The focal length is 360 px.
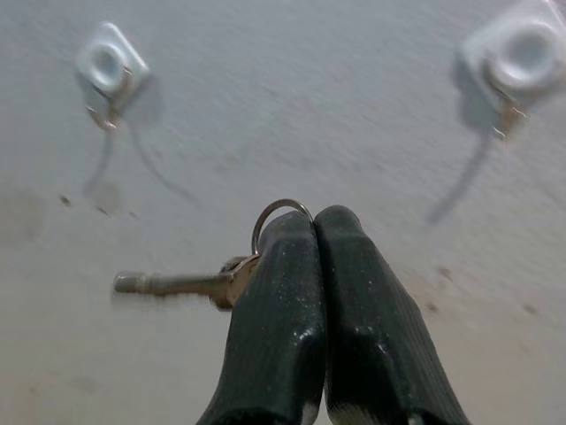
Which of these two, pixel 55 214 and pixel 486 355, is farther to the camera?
pixel 55 214

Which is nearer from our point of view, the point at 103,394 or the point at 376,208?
the point at 376,208

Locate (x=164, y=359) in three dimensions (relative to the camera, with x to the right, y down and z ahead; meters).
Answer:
(-0.107, 0.138, 0.331)

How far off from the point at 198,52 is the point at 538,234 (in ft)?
0.799

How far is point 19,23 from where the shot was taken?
267mm

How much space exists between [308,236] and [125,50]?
0.234 metres

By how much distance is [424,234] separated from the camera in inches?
9.18

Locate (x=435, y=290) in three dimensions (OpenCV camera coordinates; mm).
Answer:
(106, 55, 243)

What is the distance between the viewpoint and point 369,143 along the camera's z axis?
0.742 feet

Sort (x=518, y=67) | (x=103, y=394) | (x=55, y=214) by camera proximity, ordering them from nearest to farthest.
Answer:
(x=518, y=67) → (x=55, y=214) → (x=103, y=394)

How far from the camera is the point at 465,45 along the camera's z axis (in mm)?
195

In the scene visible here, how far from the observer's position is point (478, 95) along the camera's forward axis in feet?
0.658

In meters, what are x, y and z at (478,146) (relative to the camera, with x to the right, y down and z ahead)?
(0.116, -0.038, 0.209)

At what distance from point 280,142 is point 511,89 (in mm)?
136

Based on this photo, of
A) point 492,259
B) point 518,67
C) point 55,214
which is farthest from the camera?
point 55,214

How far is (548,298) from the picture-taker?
0.225 metres

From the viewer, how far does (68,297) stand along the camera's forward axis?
0.342 meters

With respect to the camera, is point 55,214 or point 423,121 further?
point 55,214

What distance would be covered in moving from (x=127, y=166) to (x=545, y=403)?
13.70 inches

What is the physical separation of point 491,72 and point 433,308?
6.06 inches

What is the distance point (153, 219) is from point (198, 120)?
9.0 cm

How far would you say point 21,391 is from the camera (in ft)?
1.349

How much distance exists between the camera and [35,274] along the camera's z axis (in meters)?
0.345
